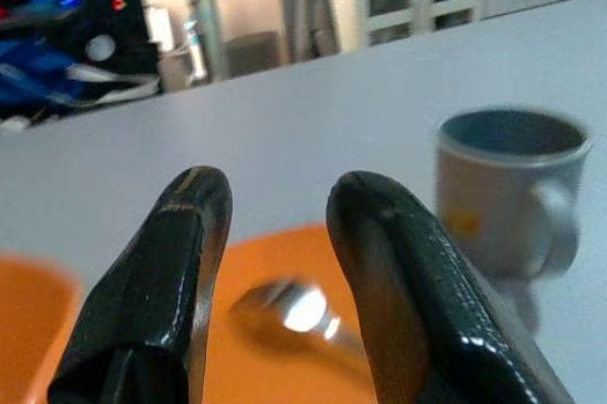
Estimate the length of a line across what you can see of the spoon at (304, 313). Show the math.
True size ~ 2.6 cm
Opposite edges: (298, 333), (314, 284)
Apparent size = sqrt((314 - 298)**2 + (333 - 284)**2) = 52 px
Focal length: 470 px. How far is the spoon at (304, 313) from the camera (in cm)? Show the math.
Depth = focal length * true size / apparent size = 470 * 2.6 / 52 = 23.5 cm
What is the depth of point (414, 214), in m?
0.076
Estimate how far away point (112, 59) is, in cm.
93.3
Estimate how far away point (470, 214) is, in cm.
26.9
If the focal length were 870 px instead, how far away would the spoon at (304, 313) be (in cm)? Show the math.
Depth = focal length * true size / apparent size = 870 * 2.6 / 52 = 43.5 cm
